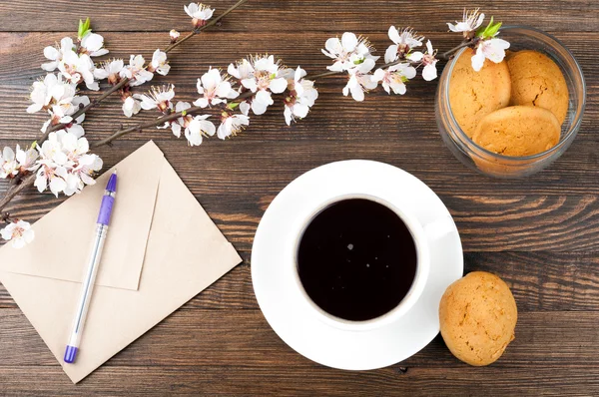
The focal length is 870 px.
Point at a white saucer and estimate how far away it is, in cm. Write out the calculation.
Position in the image: (317, 329)
Edges: (337, 162), (361, 369)
Apparent size = sqrt((361 - 337)^2 + (369 - 162)^2) = 208 px
Actual size ≈ 15.0 cm
Depth = focal length * actual size / apparent size = 870 * 15.0 / 208 = 62.7 cm
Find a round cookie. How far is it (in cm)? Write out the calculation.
Position in the image: (478, 318)
Edges: (475, 365), (480, 271)
Apparent size = sqrt((480 - 475)^2 + (365 - 271)^2) = 94 px
Actual size ≈ 6.6 cm
Depth = focal length * actual size / apparent size = 870 * 6.6 / 94 = 61.1 cm
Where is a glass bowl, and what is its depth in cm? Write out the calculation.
Position in the image: (507, 162)
Edges: (463, 162), (571, 54)
Apparent size = sqrt((571 - 463)^2 + (162 - 54)^2) = 153 px
Actual size ≈ 11.1 cm
Depth = focal length * actual size / apparent size = 870 * 11.1 / 153 = 63.1 cm
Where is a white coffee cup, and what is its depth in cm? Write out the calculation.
Position in the image: (421, 255)
Edges: (292, 283), (451, 229)
Apparent size = sqrt((451 - 292)^2 + (283 - 229)^2) = 168 px
Actual size ≈ 11.6 cm
Depth = focal length * actual size / apparent size = 870 * 11.6 / 168 = 60.1 cm
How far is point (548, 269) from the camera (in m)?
0.665
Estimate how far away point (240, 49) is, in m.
0.674
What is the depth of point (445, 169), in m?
0.666
